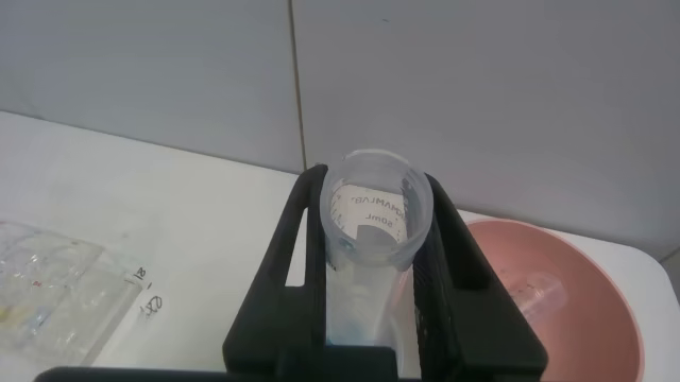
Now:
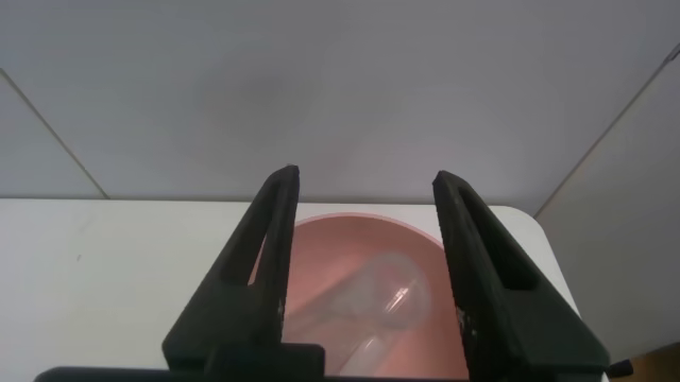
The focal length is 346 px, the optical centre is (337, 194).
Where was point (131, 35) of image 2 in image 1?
[390, 76]
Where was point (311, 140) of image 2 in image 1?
[480, 163]
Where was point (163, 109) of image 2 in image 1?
[383, 124]
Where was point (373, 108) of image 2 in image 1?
[539, 148]
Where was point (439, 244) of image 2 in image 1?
[580, 256]
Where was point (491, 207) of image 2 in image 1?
[613, 244]
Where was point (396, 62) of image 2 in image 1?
[571, 119]
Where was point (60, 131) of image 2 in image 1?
[304, 126]
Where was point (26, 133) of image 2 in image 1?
[281, 124]
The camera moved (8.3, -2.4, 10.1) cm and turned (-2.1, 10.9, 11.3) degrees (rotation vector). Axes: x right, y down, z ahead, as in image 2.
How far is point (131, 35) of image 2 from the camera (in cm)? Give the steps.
Same point in image 1: (390, 76)
Lens distortion: small
Corrected for the turn = (390, 76) rotated by (2.1, -10.9, -11.3) degrees = (299, 61)
Shift in x = 299 - 131 = 168 px
Pixels from centre = 299 - 337 = -38 px
Depth = (focal length * move right - pixels from centre * move ahead) / shift = (346 * 8.3 - (-38) * 10.1) / 168 = (2871.8 - (-383.8)) / 168 = 3255.6 / 168 = 19.4 cm
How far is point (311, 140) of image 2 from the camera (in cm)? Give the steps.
Same point in image 1: (480, 163)
Lens distortion: small
Corrected for the turn = (480, 163) rotated by (2.1, -10.9, -11.3) degrees = (399, 132)
Shift in x = 399 - 311 = 88 px
Pixels from centre = 399 - 337 = 62 px
Depth = (focal length * move right - pixels from centre * move ahead) / shift = (346 * 8.3 - 62 * 10.1) / 88 = (2871.8 - 626.2) / 88 = 2245.6 / 88 = 25.5 cm
